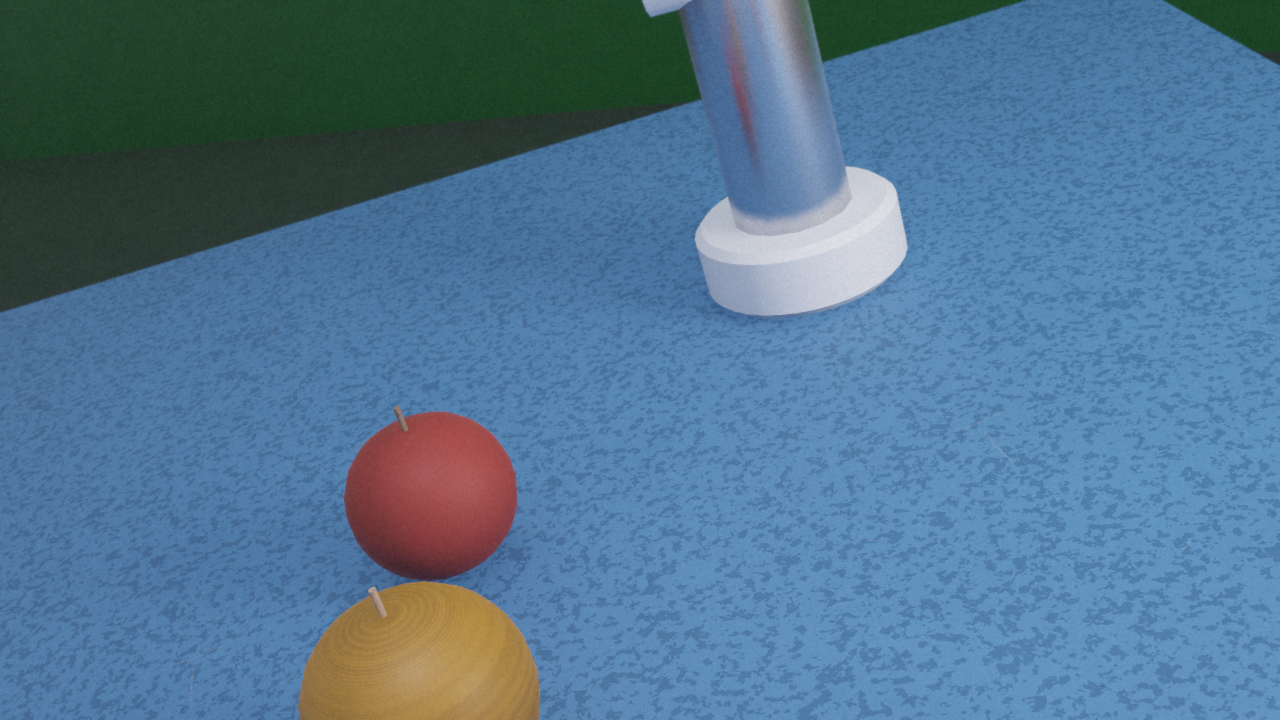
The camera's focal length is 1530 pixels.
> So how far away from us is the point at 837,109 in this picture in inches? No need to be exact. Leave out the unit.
37
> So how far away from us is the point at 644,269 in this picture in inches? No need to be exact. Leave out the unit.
32
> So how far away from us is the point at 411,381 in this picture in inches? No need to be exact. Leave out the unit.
30
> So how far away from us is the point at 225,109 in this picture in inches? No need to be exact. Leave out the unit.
139
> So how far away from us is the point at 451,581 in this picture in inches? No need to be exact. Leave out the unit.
24
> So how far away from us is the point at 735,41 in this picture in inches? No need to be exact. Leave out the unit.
26
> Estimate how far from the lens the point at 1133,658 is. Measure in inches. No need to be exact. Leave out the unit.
18
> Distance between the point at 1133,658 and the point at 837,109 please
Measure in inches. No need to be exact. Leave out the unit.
21
